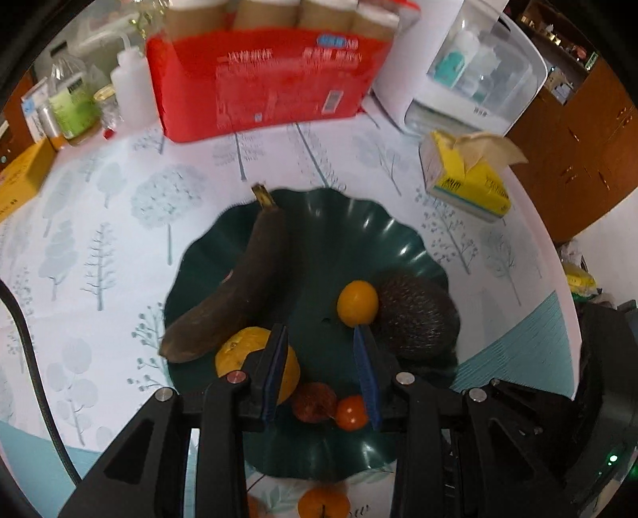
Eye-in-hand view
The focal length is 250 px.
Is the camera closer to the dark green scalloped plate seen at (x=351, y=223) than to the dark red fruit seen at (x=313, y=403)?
no

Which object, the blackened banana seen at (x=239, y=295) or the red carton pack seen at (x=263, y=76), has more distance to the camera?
the red carton pack

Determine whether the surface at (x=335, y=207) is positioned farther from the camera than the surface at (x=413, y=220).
no

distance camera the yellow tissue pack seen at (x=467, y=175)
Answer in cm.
24.7 cm

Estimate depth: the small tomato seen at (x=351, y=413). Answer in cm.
14.6 cm

